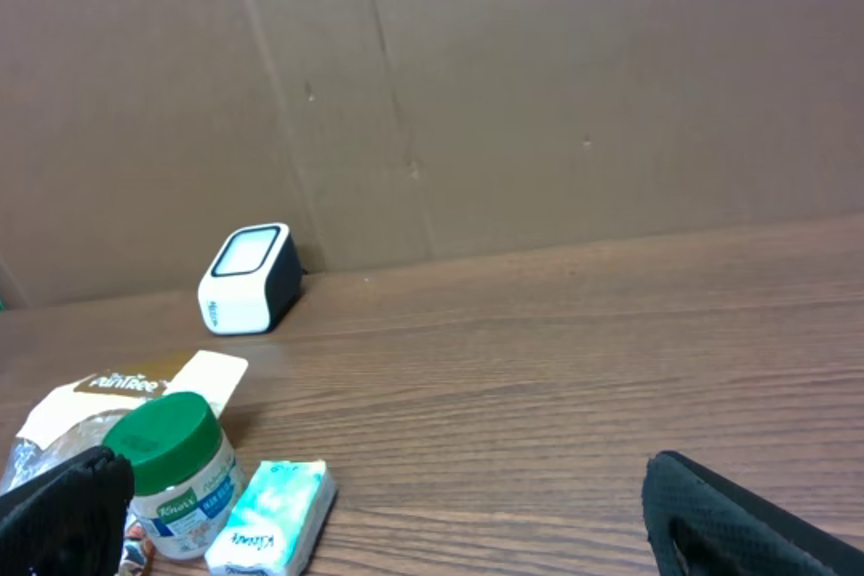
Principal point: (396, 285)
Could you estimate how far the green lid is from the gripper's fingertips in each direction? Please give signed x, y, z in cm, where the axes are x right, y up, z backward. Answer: (-13.4, -5.3, -20.9)
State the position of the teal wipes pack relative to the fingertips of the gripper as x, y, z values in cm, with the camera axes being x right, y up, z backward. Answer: (-7.3, -10.8, -19.1)
